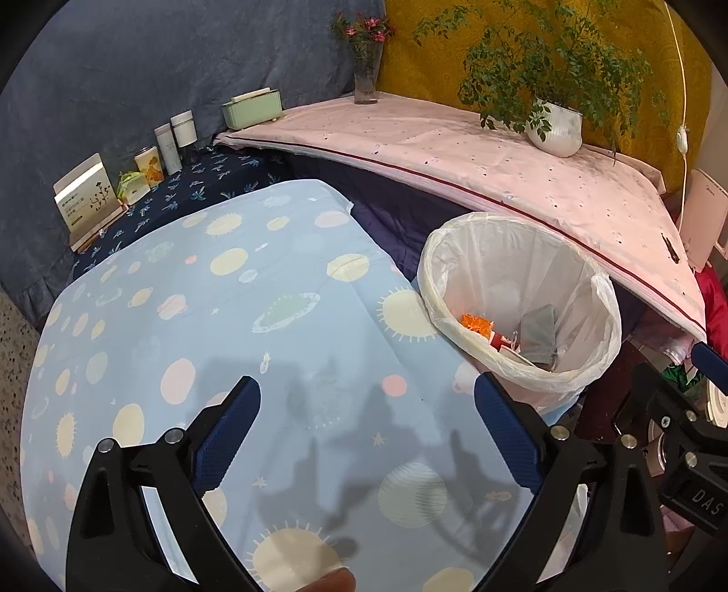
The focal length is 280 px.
What is the Euclidean distance between the surface at (464, 261) and the surface at (465, 505), in centimeters? 31.3
Does the surface at (175, 401) sit beyond the 12 cm mark from the camera? yes
How distant is the surface at (460, 329) from the surface at (223, 142), in centimeters? 98.8
